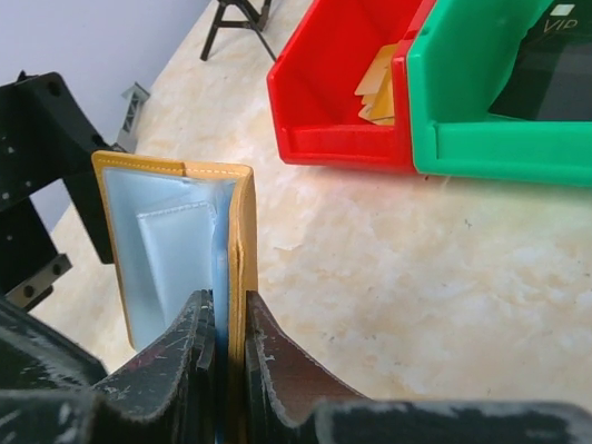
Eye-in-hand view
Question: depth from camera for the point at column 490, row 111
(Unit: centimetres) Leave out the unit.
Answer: 31.6

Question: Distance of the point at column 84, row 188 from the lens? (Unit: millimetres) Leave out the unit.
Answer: 225

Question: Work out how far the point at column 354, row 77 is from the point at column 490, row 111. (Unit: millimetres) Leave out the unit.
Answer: 128

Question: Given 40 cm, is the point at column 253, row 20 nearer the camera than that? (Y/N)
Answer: N

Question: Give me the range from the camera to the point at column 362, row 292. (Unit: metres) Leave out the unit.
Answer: 0.308

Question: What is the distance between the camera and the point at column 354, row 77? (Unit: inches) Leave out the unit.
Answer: 16.1

